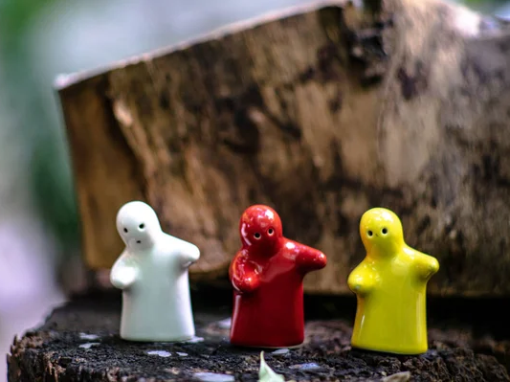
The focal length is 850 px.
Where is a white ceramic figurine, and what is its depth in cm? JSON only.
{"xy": [152, 279], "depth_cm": 51.4}
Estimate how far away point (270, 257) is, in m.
0.500
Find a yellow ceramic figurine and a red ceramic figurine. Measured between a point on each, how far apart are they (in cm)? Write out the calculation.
Yellow ceramic figurine: at (390, 288), depth ~ 48.6 cm
Red ceramic figurine: at (269, 282), depth ~ 49.7 cm
Offset across the image ~ 6.9 cm
Depth offset = 49.7 - 48.6 = 1.1 cm
Distance = sqrt(offset across the image**2 + depth offset**2) = sqrt(6.9**2 + 1.1**2) = 7.0 cm
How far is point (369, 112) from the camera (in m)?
0.591
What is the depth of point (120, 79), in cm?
63.1
